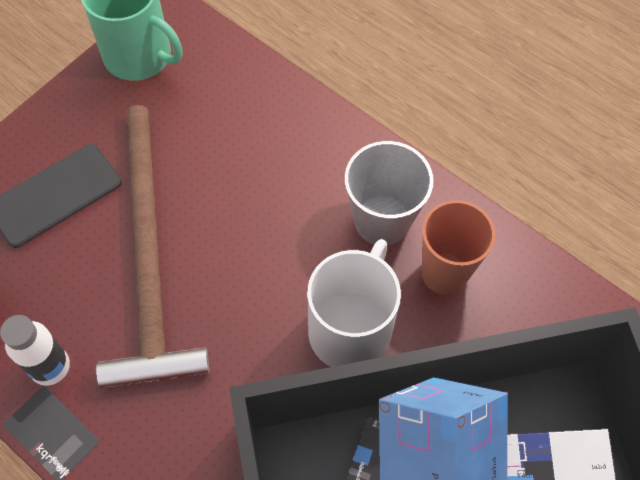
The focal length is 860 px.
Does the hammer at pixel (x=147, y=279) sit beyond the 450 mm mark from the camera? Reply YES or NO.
YES.
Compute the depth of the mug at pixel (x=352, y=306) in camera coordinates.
Seen from the camera, the mug at pixel (x=352, y=306) lies at a depth of 915 mm.
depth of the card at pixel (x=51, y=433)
The camera depth at the card at pixel (x=51, y=433) is 857 mm.
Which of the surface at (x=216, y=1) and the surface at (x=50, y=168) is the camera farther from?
From the camera's viewpoint, the farther of the surface at (x=216, y=1) and the surface at (x=50, y=168) is the surface at (x=216, y=1).
